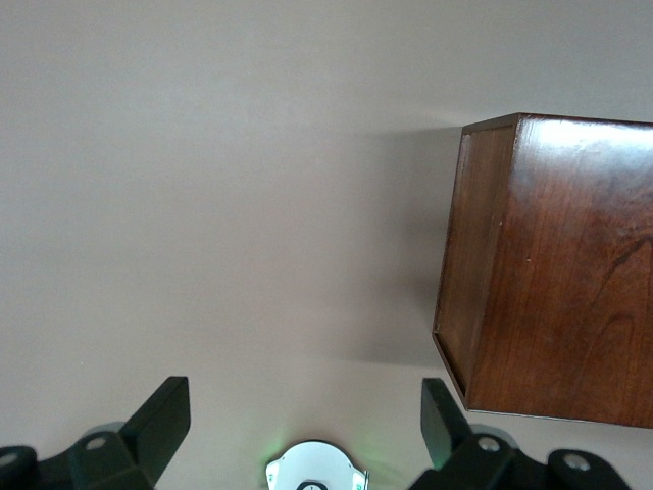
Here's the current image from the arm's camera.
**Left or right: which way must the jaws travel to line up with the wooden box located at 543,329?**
For the wooden box located at 543,329, it's right.

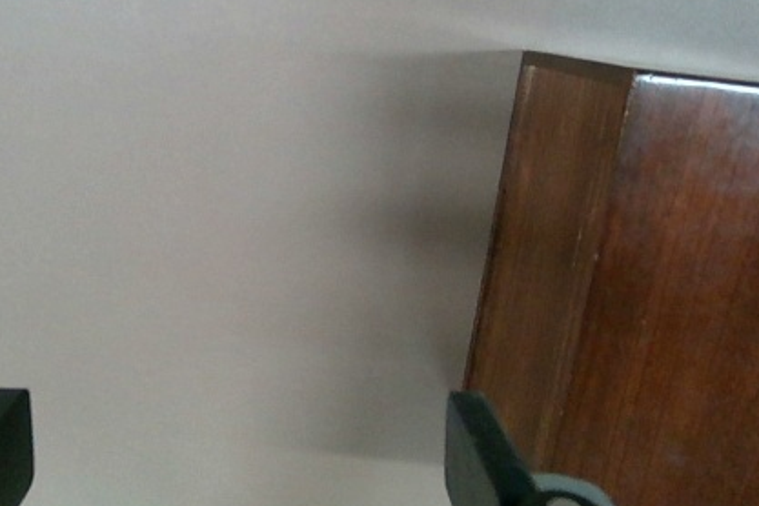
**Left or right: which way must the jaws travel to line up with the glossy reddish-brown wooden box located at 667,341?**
For the glossy reddish-brown wooden box located at 667,341, it's right.

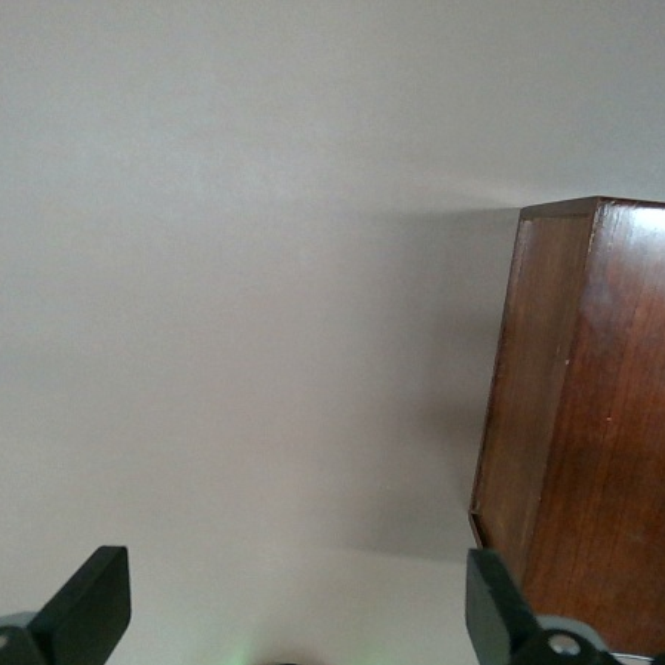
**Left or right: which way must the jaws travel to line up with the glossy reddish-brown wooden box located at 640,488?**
For the glossy reddish-brown wooden box located at 640,488, it's right.

